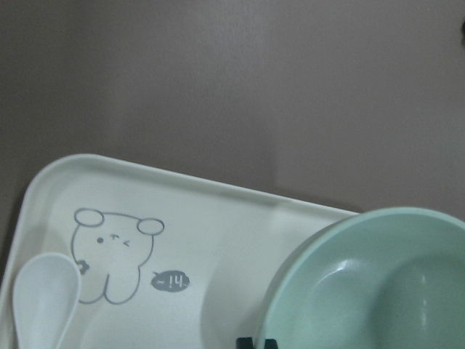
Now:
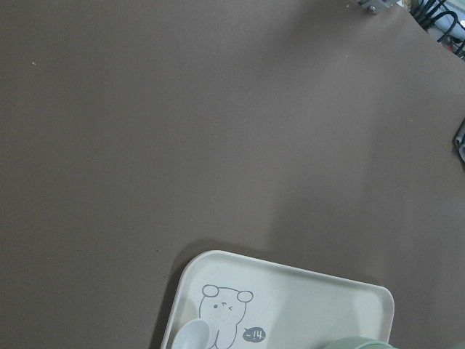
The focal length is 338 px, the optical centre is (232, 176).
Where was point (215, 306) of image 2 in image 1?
[99, 240]
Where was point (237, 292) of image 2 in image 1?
[137, 221]
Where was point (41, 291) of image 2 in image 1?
out of view
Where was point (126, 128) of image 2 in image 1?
out of view
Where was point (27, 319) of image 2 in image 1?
out of view
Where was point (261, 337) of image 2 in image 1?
[182, 285]
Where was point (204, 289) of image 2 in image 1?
[78, 214]
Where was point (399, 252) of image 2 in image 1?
[391, 171]
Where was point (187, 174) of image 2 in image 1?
[31, 39]
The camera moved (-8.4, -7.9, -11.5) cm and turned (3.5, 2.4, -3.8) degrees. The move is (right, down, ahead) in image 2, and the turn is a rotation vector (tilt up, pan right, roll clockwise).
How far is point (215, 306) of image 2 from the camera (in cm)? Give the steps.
Match in image 1: (99, 240)
Lens distortion: small
With the camera's turn undone = (99, 240) rotated by (-3.5, -2.4, 3.8) degrees = (76, 253)
Shift in x = 76 - 215 = -139 px
Pixels from centre = 76 - 232 = -156 px
Depth = (focal length × move right - pixels from centre × move ahead) / shift = (338 × (-8.4) - (-156) × (-11.5)) / (-139) = (-2839.2 - 1794) / (-139) = -4633.2 / (-139) = 33.3 cm
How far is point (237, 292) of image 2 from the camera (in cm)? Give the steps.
Match in image 1: (137, 221)
Lens distortion: small
With the camera's turn undone = (137, 221) rotated by (-3.5, -2.4, 3.8) degrees = (117, 236)
Shift in x = 117 - 237 = -120 px
Pixels from centre = 117 - 232 = -115 px
Depth = (focal length × move right - pixels from centre × move ahead) / shift = (338 × (-8.4) - (-115) × (-11.5)) / (-120) = (-2839.2 - 1322.5) / (-120) = -4161.7 / (-120) = 34.7 cm
